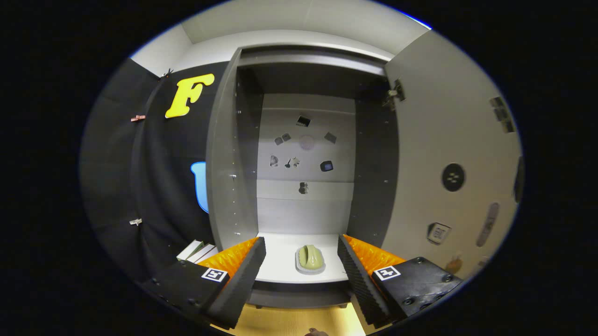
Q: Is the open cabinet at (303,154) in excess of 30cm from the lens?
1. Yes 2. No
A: 1.
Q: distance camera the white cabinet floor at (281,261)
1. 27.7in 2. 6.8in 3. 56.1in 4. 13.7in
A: 4.
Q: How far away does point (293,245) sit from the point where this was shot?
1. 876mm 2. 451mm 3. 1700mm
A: 2.
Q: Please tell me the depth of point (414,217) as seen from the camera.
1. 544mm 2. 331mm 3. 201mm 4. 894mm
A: 3.
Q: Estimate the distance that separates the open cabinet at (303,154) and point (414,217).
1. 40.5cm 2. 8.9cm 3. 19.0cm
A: 1.
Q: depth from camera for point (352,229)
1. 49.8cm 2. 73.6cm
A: 1.
